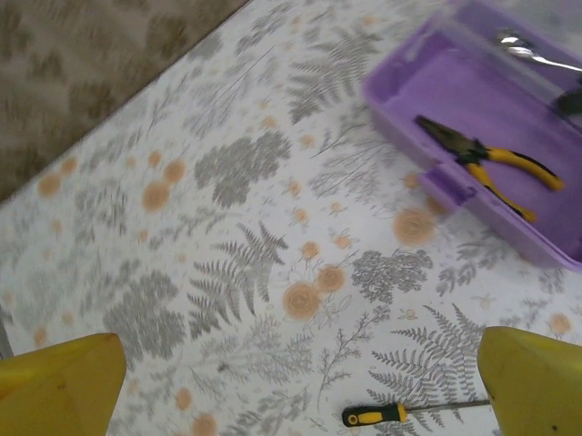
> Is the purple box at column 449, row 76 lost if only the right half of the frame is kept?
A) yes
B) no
B)
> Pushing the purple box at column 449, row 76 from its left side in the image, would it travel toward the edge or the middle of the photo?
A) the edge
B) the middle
A)
